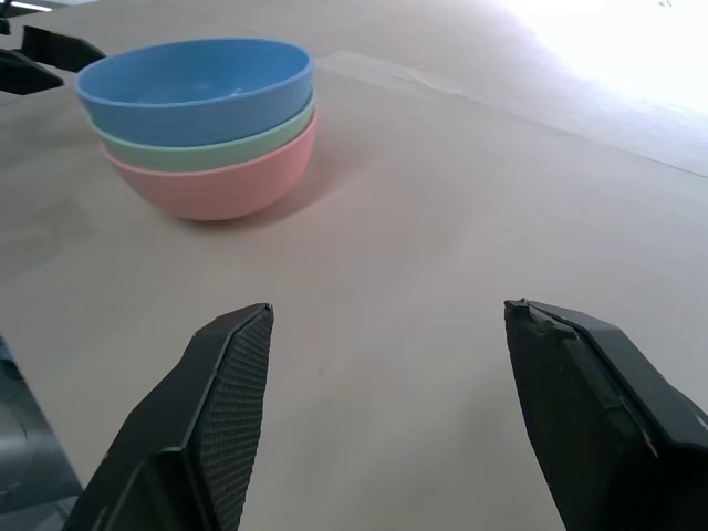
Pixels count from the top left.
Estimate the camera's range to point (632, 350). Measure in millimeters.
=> 68 millimeters
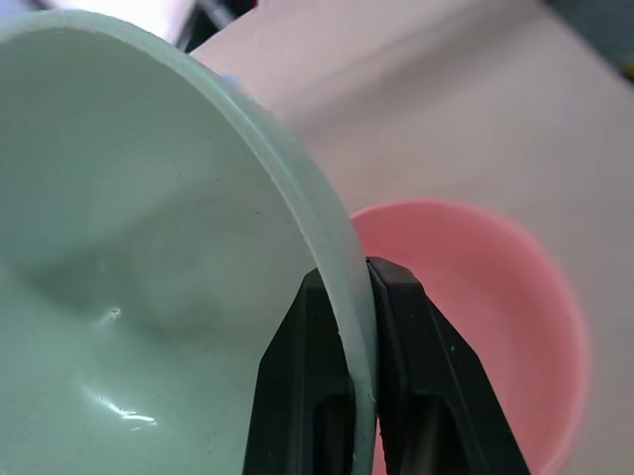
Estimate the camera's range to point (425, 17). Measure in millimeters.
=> 341 millimeters
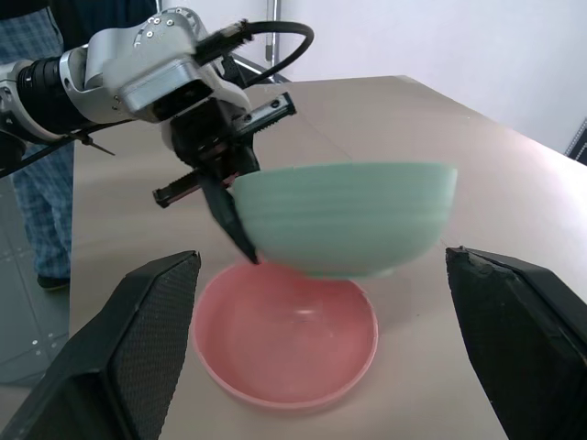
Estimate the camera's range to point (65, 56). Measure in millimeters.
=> 271 millimeters
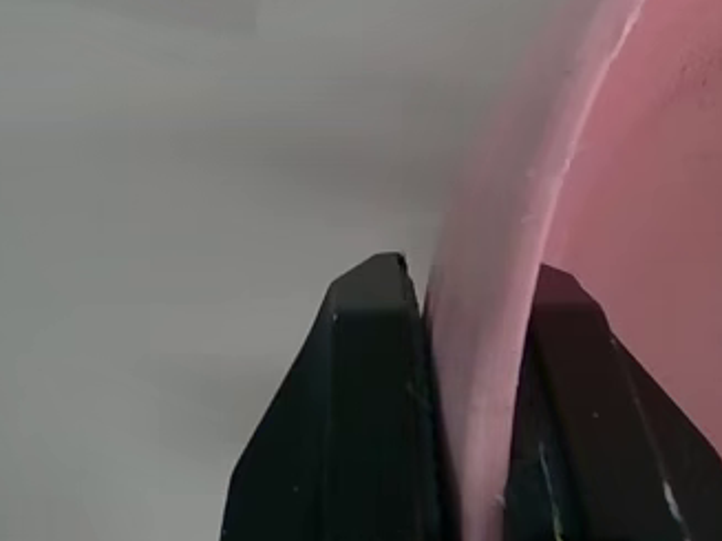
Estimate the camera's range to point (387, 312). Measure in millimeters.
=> 75 millimeters
